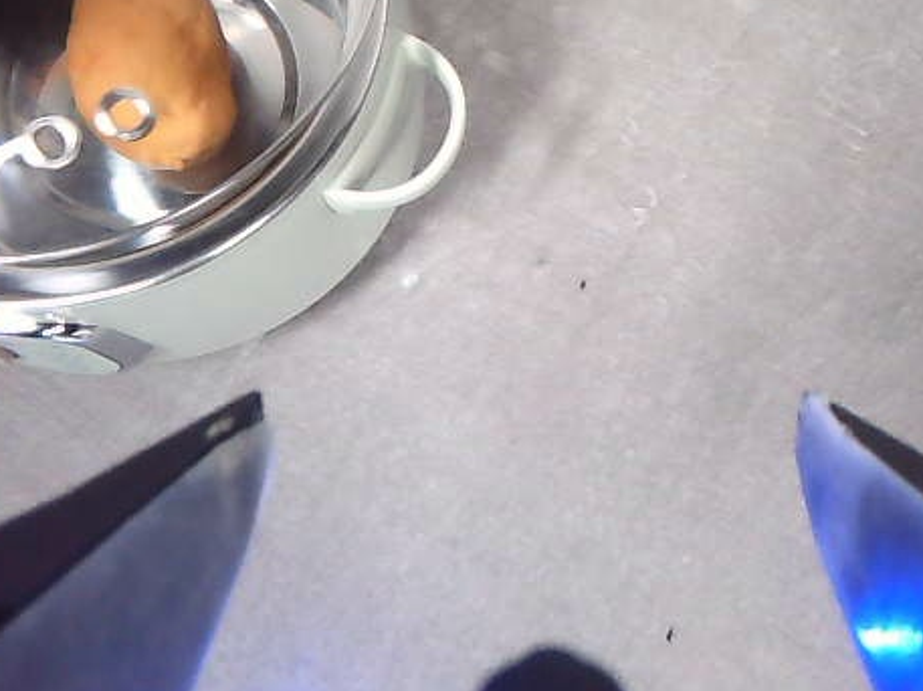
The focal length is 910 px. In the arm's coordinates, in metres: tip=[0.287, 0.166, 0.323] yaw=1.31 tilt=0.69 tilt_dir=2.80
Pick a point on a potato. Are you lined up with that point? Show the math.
Potato: at (150, 59)
Where the gripper would land if lowered straight down: (487, 495)
Error right in the picture: about -0.139 m
Error up in the picture: about 0.161 m
Picture right, in the arm's axes = (cos(yaw), sin(yaw)) = (cos(1.31), sin(1.31)) = (0.258, 0.966)
Picture up, in the arm's axes = (-sin(yaw), cos(yaw)) = (-0.966, 0.258)
Move = error right * picture right + error up * picture up = -0.139 * (0.258, 0.966) + 0.161 * (-0.966, 0.258) = (-0.191, -0.093) m
New position = tip + move = (0.287, 0.166) + (-0.191, -0.093) = (0.096, 0.073) m
Distance to move = sqrt((-0.191)^2 + (-0.093)^2) = 0.212 m
Lined up (within 0.02 m)? 0.212 >= 0.02, so no
